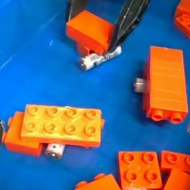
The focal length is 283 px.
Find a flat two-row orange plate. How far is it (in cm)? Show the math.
Position in the image: (60, 124)
Opposite edges: (22, 122), (101, 128)
Size in pixels = √((101 - 22)² + (128 - 122)²) = 79 px
True size ≈ 5.9 cm
Depth = focal length · true size / size in pixels = 283 · 5.9 / 79 = 21.1 cm
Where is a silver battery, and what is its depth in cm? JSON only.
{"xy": [101, 58], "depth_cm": 27.3}
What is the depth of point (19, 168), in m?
0.215
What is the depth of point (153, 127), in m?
0.240
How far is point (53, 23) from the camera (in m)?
0.313
